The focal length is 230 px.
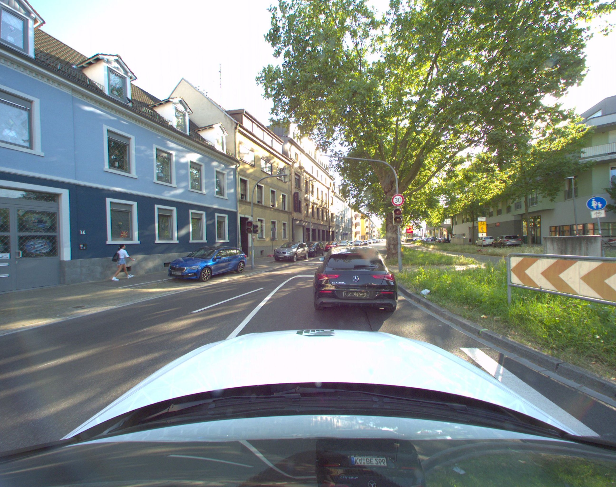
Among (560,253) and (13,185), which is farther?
(13,185)

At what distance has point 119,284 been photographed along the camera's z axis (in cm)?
937

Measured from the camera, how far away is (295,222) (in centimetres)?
2959

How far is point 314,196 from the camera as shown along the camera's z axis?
37.3 meters

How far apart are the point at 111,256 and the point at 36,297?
9.69ft

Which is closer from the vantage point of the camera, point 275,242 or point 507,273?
point 507,273

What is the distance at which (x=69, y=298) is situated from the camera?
726 centimetres

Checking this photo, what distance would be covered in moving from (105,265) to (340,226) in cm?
4685

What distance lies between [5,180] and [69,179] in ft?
5.65

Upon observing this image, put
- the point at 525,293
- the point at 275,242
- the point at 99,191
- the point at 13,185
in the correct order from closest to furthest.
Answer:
the point at 525,293 → the point at 13,185 → the point at 99,191 → the point at 275,242

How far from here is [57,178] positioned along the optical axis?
9.02 metres

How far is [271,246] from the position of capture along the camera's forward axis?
78.8ft

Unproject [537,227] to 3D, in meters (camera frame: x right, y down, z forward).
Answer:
(30.21, -1.96, 30.89)

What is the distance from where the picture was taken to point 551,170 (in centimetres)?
2158

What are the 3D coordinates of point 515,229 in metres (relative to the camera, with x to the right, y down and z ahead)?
(32.24, -1.98, 36.58)

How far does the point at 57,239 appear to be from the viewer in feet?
30.3

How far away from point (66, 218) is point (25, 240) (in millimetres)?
1359

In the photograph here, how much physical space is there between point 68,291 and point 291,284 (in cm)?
795

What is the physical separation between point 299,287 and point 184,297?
369cm

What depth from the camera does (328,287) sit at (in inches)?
177

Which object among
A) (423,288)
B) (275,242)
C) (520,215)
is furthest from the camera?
(520,215)

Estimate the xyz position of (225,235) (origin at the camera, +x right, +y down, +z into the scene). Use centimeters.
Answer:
(-681, -48, 1804)

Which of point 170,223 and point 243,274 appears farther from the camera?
point 170,223
